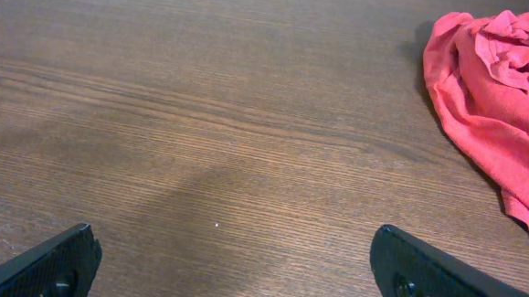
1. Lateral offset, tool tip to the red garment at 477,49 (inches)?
8.8 to the right
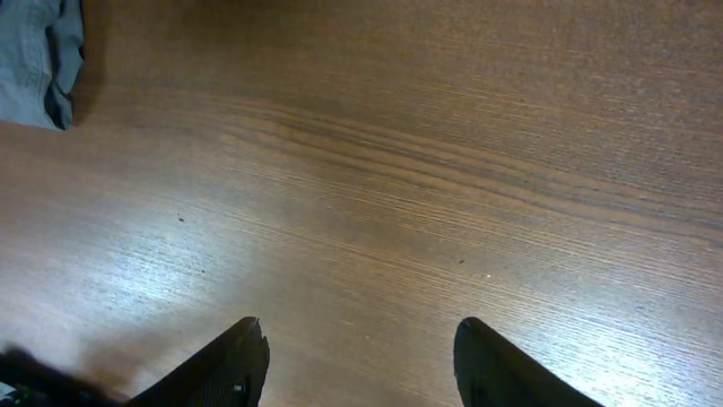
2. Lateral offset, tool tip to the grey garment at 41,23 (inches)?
11.0 to the left
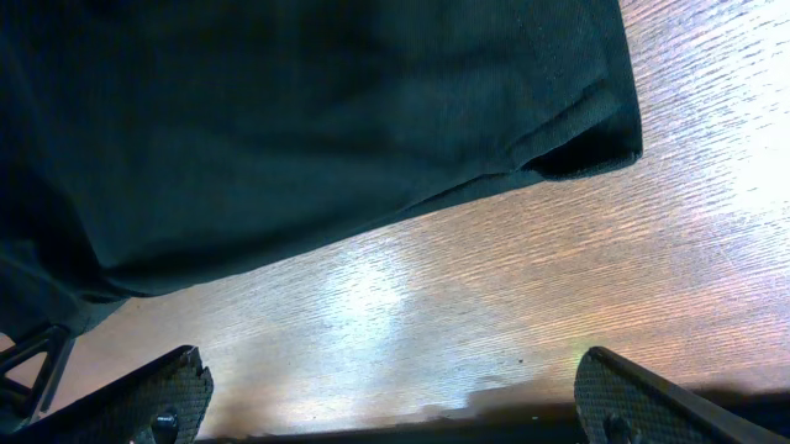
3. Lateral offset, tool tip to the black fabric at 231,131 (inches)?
3.2 to the left
